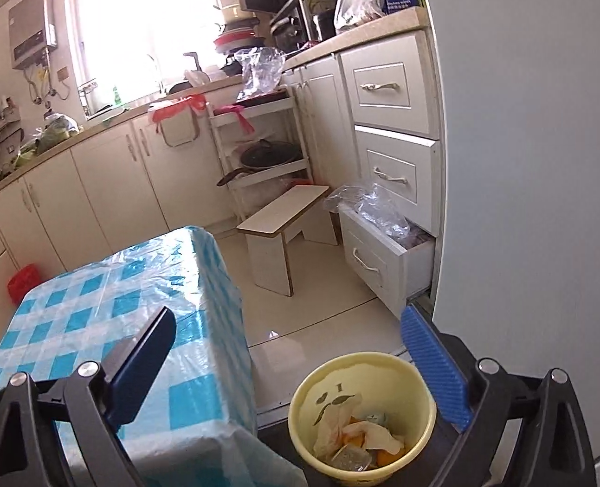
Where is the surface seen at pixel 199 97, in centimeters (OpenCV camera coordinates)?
(-44.5, -65.0, 109.4)

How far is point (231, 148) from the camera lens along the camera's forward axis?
1208 millimetres

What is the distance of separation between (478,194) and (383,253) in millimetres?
396

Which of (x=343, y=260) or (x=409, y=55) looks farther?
(x=343, y=260)

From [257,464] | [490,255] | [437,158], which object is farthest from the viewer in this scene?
[437,158]

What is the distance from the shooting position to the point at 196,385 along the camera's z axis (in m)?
0.244

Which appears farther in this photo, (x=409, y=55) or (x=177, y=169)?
(x=177, y=169)

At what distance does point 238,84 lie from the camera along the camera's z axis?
1.165 m

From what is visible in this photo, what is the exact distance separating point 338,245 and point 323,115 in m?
0.534

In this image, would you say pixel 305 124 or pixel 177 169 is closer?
pixel 305 124

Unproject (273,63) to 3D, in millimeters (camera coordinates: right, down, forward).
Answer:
(-96, -689, 935)

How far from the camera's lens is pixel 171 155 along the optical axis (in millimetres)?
1218

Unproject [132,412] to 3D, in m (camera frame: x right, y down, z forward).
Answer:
(-0.052, 0.055, 0.068)

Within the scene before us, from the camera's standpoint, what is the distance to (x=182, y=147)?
4.001 ft

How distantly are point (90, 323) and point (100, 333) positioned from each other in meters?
0.046

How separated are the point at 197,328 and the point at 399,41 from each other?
1.969ft

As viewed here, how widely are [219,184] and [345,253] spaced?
55.1 cm

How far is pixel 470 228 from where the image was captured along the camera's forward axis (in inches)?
11.95

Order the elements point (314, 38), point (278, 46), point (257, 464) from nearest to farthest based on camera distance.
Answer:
point (257, 464) → point (314, 38) → point (278, 46)

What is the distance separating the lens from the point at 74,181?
108.6 centimetres

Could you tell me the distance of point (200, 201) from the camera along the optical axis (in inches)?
53.96

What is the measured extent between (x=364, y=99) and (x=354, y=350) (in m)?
0.667

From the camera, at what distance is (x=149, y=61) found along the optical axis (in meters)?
1.361
